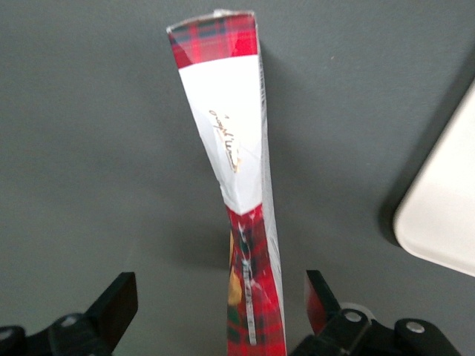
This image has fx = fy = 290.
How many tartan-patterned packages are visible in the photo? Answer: One package
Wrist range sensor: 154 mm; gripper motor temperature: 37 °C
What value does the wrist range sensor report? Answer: 154 mm
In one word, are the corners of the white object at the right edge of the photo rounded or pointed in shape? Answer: Rounded
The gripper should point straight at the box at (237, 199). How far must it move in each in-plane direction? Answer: right 0.011 m, up 0.047 m
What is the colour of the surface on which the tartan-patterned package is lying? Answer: The surface is dark grey.
